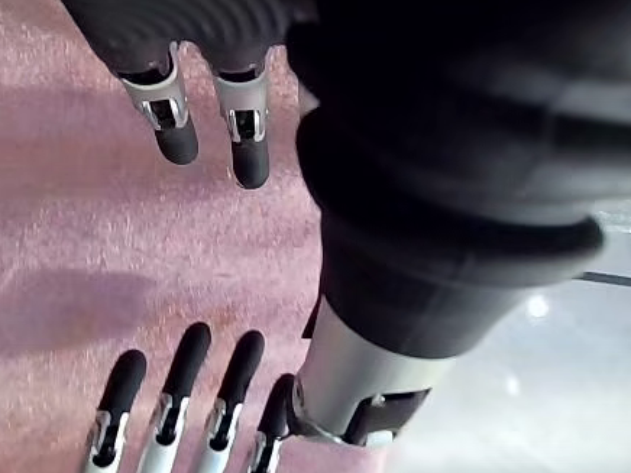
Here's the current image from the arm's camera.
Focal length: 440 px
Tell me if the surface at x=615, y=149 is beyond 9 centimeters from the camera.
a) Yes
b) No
b)
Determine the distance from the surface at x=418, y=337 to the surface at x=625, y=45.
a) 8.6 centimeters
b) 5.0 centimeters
b)
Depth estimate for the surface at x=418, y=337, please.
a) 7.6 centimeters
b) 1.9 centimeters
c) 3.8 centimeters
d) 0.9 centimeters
a)
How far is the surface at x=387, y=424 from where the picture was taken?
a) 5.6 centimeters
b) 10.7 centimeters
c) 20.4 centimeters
b)
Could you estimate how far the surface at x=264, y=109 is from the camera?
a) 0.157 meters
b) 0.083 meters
a)
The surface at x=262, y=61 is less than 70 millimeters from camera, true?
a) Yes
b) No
b)
